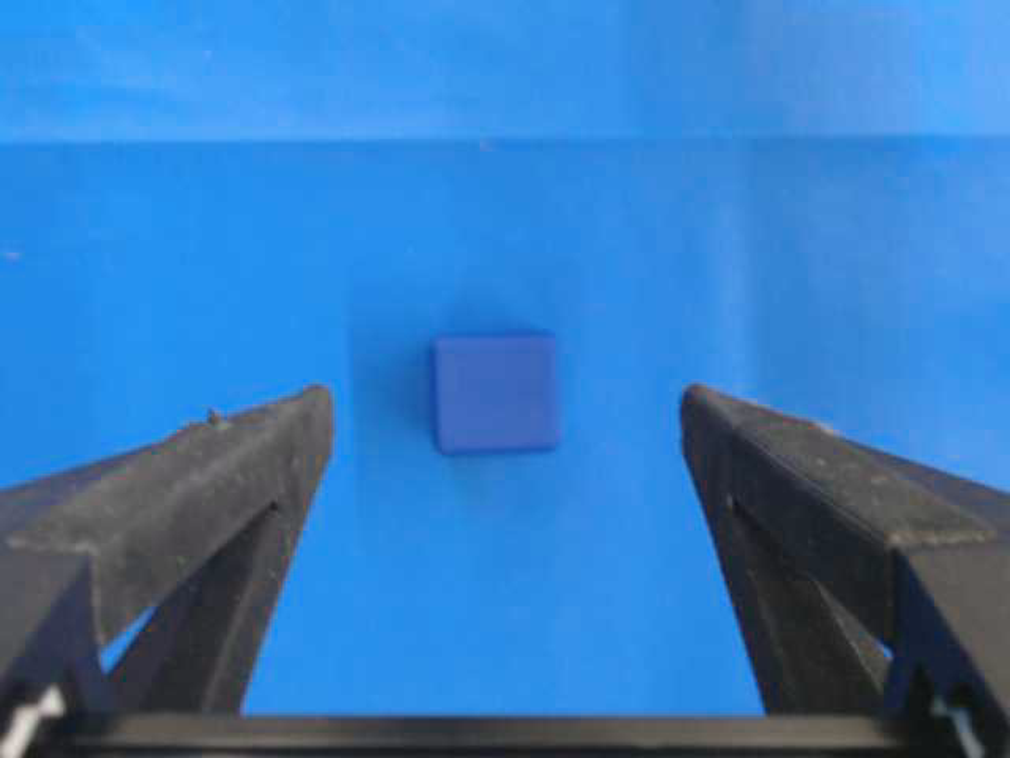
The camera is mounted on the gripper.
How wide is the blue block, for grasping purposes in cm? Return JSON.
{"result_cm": 3.8}
